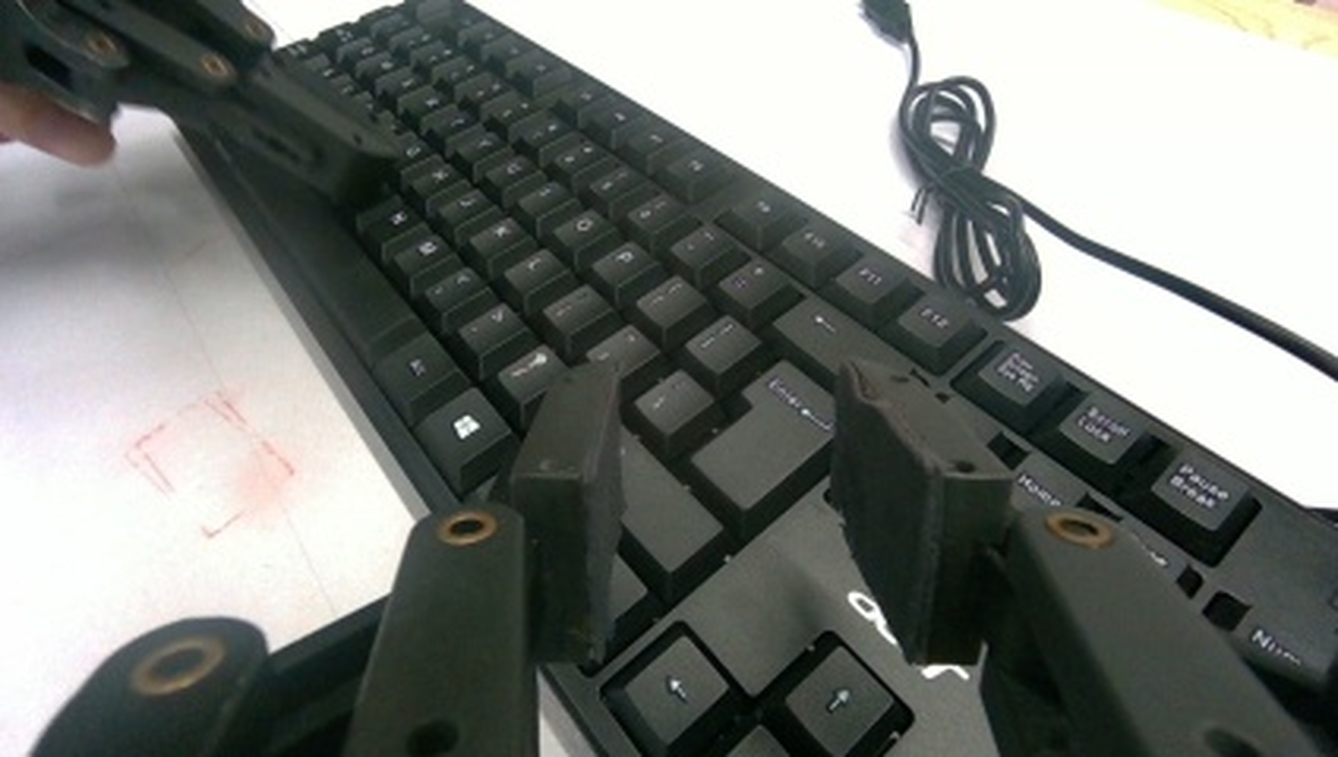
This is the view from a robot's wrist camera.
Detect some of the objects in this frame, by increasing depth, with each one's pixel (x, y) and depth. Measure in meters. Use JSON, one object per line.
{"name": "black keyboard", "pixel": [538, 222], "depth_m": 0.194}
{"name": "black USB cable", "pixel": [982, 250], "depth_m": 0.194}

